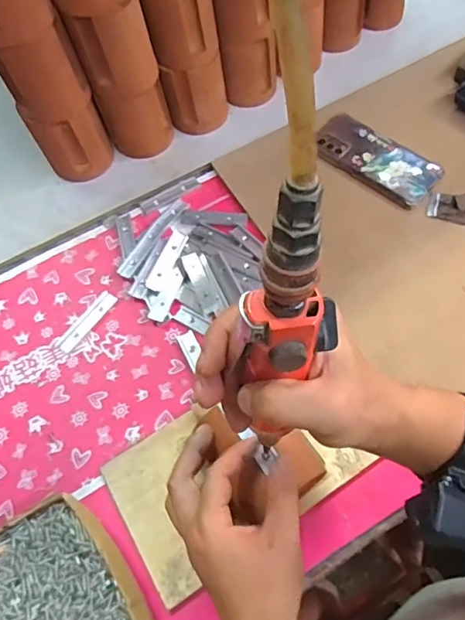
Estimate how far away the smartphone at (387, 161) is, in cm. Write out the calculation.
Edge pixels: (319, 129), (431, 191)
Actual size parallel to the image plane ≈ 16.3 cm
Size in the image = sqrt((431 - 319)^2 + (191 - 129)^2) = 128 px
Focal length ≈ 520 px
Depth = focal length * actual size / size in the image = 520 * 16.3 / 128 = 66.2 cm
